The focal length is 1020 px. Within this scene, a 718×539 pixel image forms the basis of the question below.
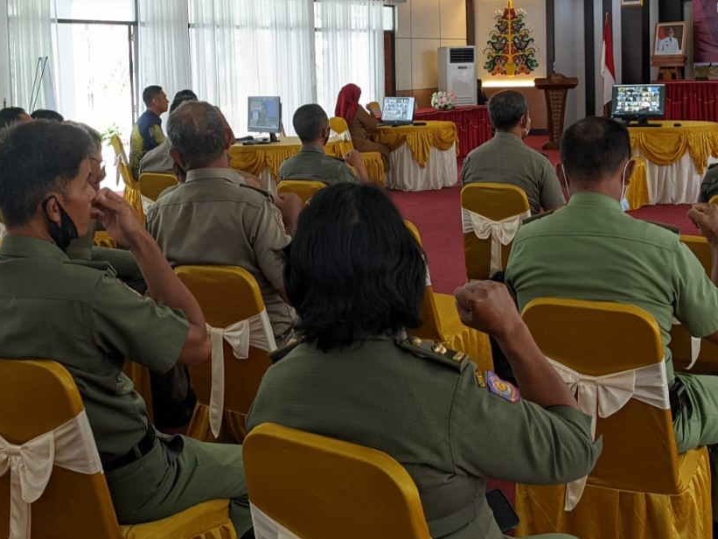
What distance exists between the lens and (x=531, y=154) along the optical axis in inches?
197

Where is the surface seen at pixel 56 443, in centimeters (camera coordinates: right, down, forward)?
(-59, 34, 200)

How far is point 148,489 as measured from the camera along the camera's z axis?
2291 millimetres

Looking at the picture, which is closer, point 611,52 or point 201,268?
point 201,268

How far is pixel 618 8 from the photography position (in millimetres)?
16920

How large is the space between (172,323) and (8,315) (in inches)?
13.3

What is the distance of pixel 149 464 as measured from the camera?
2.28 m

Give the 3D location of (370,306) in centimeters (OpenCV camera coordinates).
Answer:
(2, 6, 158)

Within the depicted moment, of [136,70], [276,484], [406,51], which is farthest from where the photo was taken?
[406,51]

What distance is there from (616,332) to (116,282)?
3.58 ft

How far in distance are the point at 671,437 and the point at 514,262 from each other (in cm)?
60

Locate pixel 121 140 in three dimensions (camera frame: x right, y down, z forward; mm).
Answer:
(-2499, -1354, 10595)

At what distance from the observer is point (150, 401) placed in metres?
4.13

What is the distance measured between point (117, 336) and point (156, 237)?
1.41 metres

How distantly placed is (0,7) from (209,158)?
6.95 m

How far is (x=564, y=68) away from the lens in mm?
17698

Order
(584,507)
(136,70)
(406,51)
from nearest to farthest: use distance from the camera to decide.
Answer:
(584,507) → (136,70) → (406,51)

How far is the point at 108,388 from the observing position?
7.21 ft

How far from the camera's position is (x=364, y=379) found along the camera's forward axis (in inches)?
62.5

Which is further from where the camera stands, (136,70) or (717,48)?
(717,48)

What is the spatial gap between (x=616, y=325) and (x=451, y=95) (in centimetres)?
1285

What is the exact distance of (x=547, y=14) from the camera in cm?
1712

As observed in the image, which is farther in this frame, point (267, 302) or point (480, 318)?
point (267, 302)
